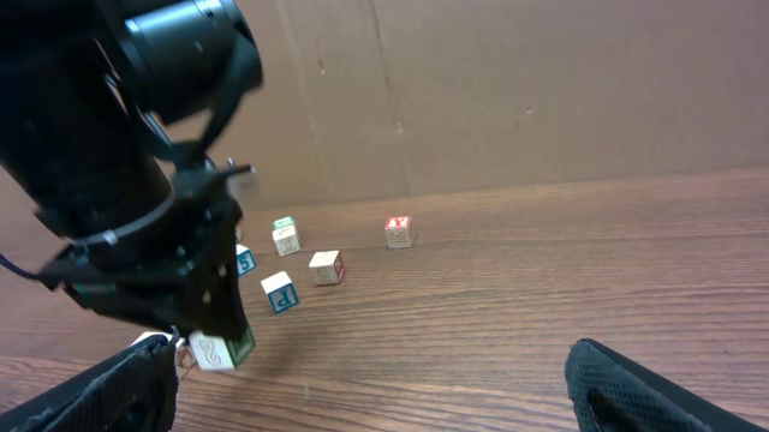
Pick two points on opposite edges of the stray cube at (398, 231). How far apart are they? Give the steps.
Actual span ≈ 3.9 cm
Edge pixels: (397, 218), (401, 247)
Span in pixels = √((401 − 397)² + (247 − 218)²) = 29 px
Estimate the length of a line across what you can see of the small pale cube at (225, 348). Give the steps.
Actual span ≈ 4.2 cm
Edge pixels: (194, 351), (254, 347)
Span in pixels = √((254 − 194)² + (351 − 347)²) = 60 px
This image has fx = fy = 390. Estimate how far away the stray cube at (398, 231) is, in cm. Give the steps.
Distance = focal length × actual span / span in pixels = 390 × 3.9 / 29 = 52.4 cm
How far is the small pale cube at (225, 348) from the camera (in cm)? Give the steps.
Distance = focal length × actual span / span in pixels = 390 × 4.2 / 60 = 27.3 cm
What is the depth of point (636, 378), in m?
0.072
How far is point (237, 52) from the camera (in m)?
0.193
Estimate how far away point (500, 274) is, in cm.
41.2
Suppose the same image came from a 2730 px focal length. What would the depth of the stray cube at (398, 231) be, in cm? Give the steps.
Distance = focal length × actual span / span in pixels = 2730 × 3.9 / 29 = 367.1 cm
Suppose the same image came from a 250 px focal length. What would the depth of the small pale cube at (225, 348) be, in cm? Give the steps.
Distance = focal length × actual span / span in pixels = 250 × 4.2 / 60 = 17.5 cm
